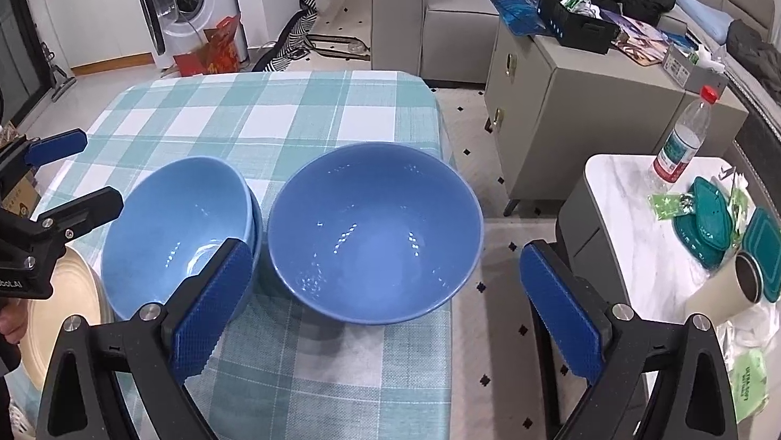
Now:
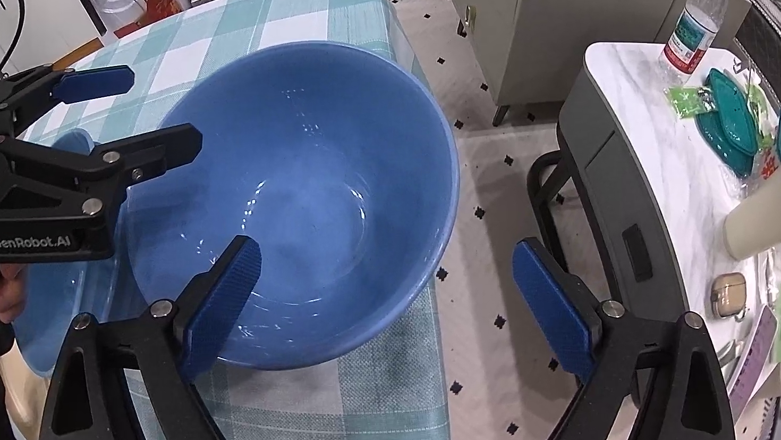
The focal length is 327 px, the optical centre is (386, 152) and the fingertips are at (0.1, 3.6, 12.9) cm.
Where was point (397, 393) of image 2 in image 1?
[422, 375]
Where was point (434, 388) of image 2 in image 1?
[447, 374]
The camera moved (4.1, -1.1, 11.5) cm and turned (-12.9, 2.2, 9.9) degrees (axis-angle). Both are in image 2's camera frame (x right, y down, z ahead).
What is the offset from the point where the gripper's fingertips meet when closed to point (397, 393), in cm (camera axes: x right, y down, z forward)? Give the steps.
Match in image 1: (422, 375)
Lens distortion: noticeable, but triangulation still works here
Corrected for the turn = (422, 375) rotated by (12.9, -2.2, -9.9) degrees = (434, 273)
Parallax in y = 273 - 393 = -120 px
Pixels from centre = 273 - 152 = 121 px
Depth = (focal length * move down - pixels from centre * move ahead) / parallax = (327 * (-1.1) - 121 * 11.5) / (-120) = (-359.7 - 1391.5) / (-120) = -1751.2 / (-120) = 14.6 cm
Right of the camera: about 0.6 cm
Down from the camera: about 13.5 cm
From the fingertips = (right, down, depth) - fingertips = (0.6, 13.5, 14.6) - (0.1, 3.6, 12.9) = (0.5, 9.9, 1.7) cm
Between the fingers? no
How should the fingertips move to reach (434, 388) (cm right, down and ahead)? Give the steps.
Match in image 1: (447, 374)
Lens distortion: noticeable, but triangulation still works here
Corrected for the turn = (447, 374) rotated by (12.9, -2.2, -9.9) degrees = (455, 268)
Parallax in y = 268 - 388 = -120 px
Pixels from centre = 268 - 152 = 116 px
Depth = (focal length * move down - pixels from centre * move ahead) / parallax = (327 * (-1.1) - 116 * 11.5) / (-120) = (-359.7 - 1334) / (-120) = -1693.7 / (-120) = 14.1 cm
Right of the camera: about 2.6 cm
Down from the camera: about 12.8 cm
From the fingertips = (right, down, depth) - fingertips = (2.6, 12.8, 14.1) - (0.1, 3.6, 12.9) = (2.5, 9.2, 1.2) cm
Between the fingers? no
